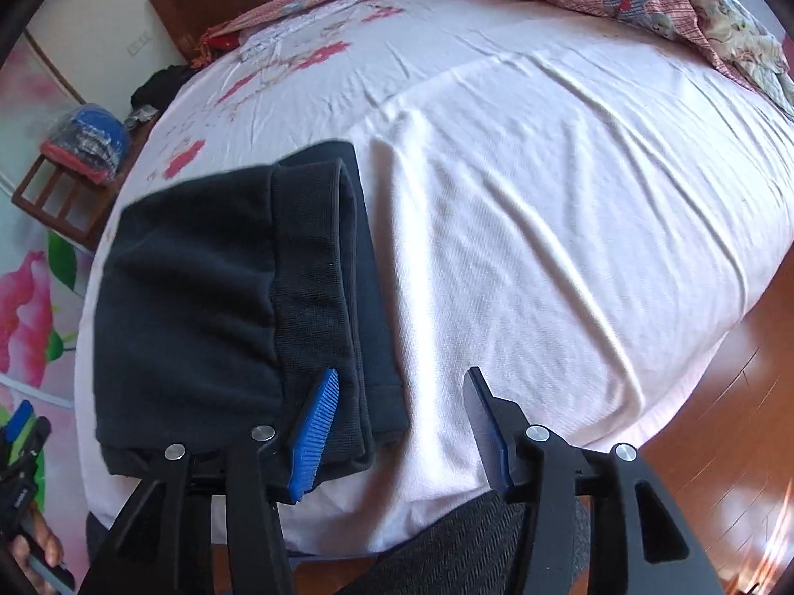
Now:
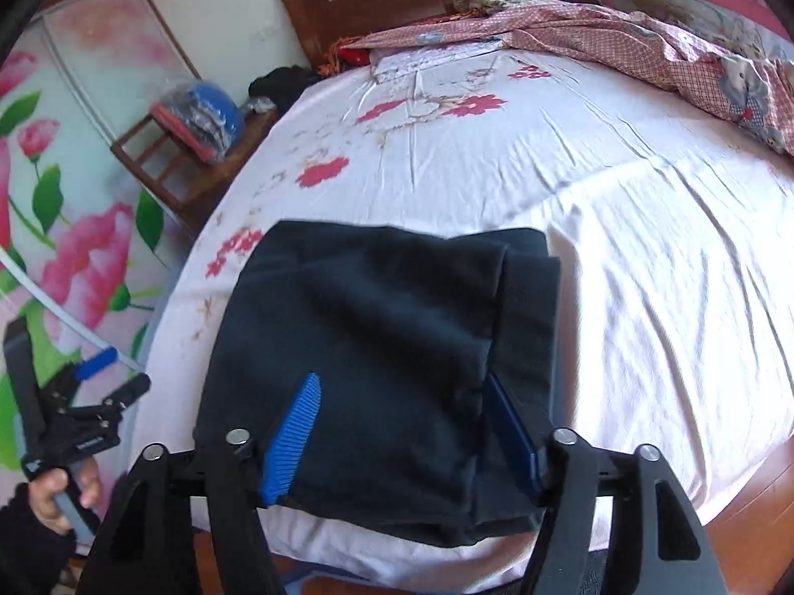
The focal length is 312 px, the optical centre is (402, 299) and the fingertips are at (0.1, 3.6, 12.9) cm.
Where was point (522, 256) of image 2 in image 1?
[291, 173]
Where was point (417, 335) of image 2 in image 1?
[216, 283]
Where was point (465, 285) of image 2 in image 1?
[249, 221]
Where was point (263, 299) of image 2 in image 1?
[115, 290]
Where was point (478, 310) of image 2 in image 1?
[259, 243]
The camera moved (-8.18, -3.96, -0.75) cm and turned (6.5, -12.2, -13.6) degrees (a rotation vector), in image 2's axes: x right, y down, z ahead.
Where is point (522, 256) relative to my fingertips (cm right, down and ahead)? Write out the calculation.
Same point in image 1: (291, 173)
Lens distortion: too large to triangulate
Estimated depth ≈ 17.0 cm
Right of the camera ≈ 6.9 cm
Down from the camera ≈ -2.5 cm
From the fingertips = (right, down, depth) - fingertips = (6.9, -2.5, 17.0) - (0.1, 3.6, 12.9) = (6.8, -6.1, 4.1) cm
Between the fingers? no
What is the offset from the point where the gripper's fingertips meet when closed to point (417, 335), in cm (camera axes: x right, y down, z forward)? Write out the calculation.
Same point in image 1: (216, 283)
Lens distortion: too large to triangulate
Estimated depth ≈ 17.9 cm
Right of the camera = (x - centre x) * depth / focal length = (417 - 402) * 17.9 / 312 = 0.9 cm
Down from the camera = (y - centre y) * depth / focal length = (335 - 299) * 17.9 / 312 = 2.1 cm
From the fingertips = (right, down, depth) - fingertips = (0.9, 2.1, 17.9) - (0.1, 3.6, 12.9) = (0.8, -1.5, 5.0) cm
Between the fingers? no
